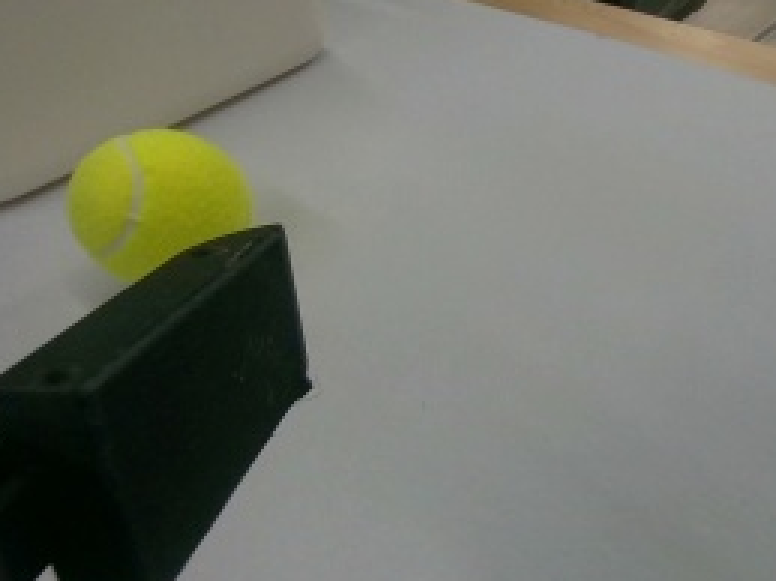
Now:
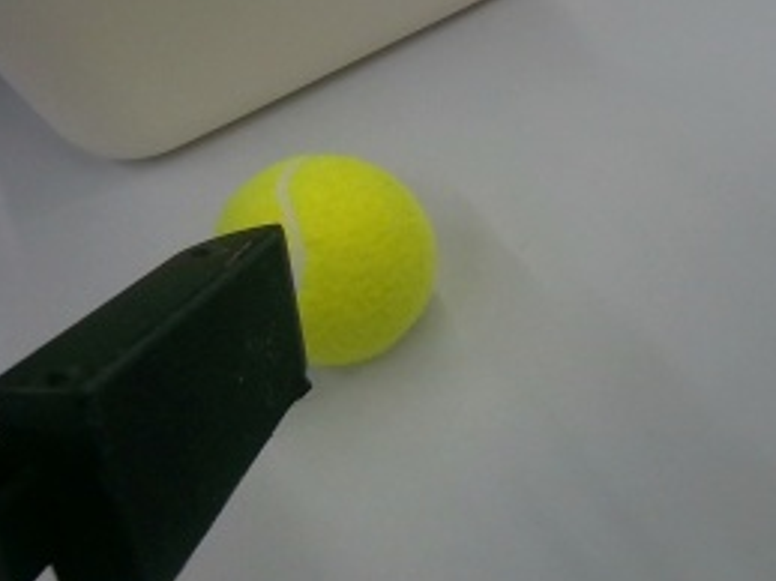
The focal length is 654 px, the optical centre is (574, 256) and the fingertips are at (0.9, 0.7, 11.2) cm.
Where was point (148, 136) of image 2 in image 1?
out of view
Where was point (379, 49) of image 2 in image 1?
[199, 111]
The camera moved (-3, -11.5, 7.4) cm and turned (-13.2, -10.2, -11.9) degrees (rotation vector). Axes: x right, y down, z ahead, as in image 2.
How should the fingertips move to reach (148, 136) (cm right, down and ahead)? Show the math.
Same point in image 1: out of view, so can't triangulate
Depth ≈ 26.2 cm
Right of the camera ≈ -17.2 cm
Down from the camera ≈ -4.9 cm
From the fingertips = (right, down, depth) − fingertips = (-17.2, -4.9, 26.2) − (0.9, 0.7, 11.2) = (-18.1, -5.6, 15.0) cm
Between the fingers? no
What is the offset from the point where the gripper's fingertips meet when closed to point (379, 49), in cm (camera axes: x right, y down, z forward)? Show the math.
Same point in image 1: (199, 111)
Lens distortion: small
With the camera's turn undone = (199, 111) rotated by (13.2, 10.2, 11.9) degrees = (367, -105)
Shift in y = -105 − 49 = -154 px
Pixels from centre = -105 − 256 = -361 px
Depth = (focal length × move down − pixels from centre × move ahead) / shift = (654 × (-11.5) − (-361) × 7.4) / (-154) = (-7521 − (-2671.4)) / (-154) = -4849.6 / (-154) = 31.5 cm
Right of the camera ≈ -9.5 cm
Down from the camera ≈ -10.1 cm
From the fingertips = (right, down, depth) − fingertips = (-9.5, -10.1, 31.5) − (0.9, 0.7, 11.2) = (-10.4, -10.8, 20.3) cm
Between the fingers? no
